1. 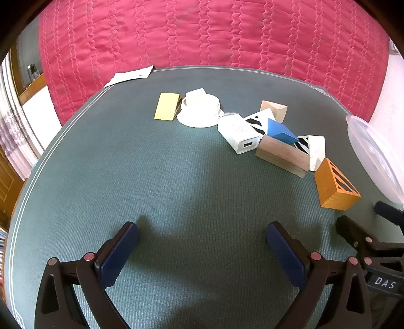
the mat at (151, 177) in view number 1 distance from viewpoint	5.6 in
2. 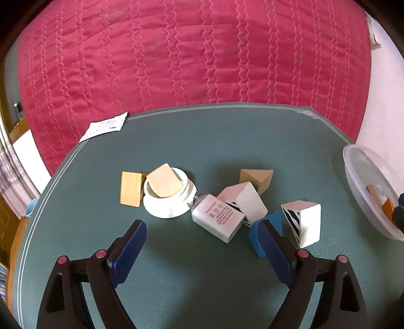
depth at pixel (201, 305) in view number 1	3.1 in
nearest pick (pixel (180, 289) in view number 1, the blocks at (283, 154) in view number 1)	pixel (180, 289) in view number 1
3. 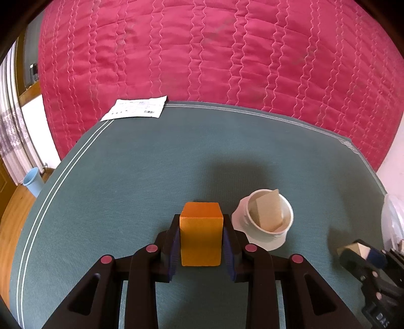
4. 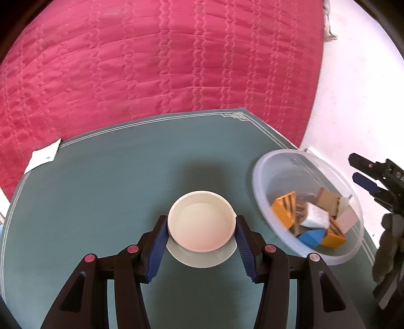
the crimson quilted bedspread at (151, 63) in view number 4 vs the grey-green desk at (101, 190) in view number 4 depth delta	4.3 in
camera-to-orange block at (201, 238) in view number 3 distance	4.1 in
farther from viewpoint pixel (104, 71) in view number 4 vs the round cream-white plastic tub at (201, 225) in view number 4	pixel (104, 71) in view number 4
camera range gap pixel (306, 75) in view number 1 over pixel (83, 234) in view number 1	11.4 in
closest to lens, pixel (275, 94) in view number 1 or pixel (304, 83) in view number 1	pixel (275, 94) in view number 1
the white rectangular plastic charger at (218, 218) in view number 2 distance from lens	5.4 in
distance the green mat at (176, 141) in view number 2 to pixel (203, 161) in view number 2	3.2 in
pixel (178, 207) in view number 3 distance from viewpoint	6.2 in
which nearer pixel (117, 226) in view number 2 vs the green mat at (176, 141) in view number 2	pixel (117, 226) in view number 2
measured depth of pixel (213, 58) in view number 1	15.5 in
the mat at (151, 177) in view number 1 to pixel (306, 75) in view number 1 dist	25.0 in
